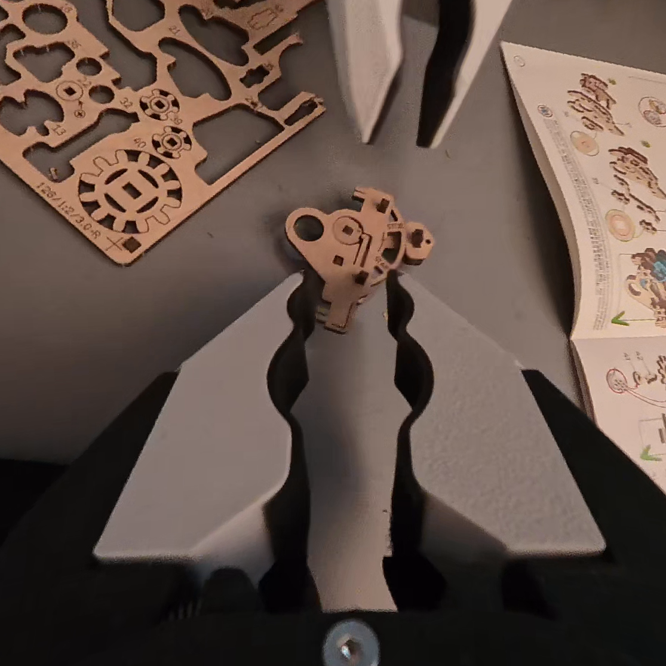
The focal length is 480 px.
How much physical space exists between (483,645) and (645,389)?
0.181 metres

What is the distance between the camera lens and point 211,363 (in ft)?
0.321

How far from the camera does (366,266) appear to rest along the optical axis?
0.162 m

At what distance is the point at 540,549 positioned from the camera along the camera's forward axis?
0.063 metres

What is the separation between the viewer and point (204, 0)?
18.3 centimetres

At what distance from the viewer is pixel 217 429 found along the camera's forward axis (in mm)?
84

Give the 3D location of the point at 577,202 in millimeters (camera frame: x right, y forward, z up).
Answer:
(102, 192, 55)

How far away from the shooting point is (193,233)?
0.533 ft

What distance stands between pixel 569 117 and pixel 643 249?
2.84 inches

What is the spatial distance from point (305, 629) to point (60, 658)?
27 millimetres

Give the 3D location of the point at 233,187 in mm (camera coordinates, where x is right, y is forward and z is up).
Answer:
(-34, 170, 52)

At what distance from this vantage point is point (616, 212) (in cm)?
19.6

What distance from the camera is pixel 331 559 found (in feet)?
0.484
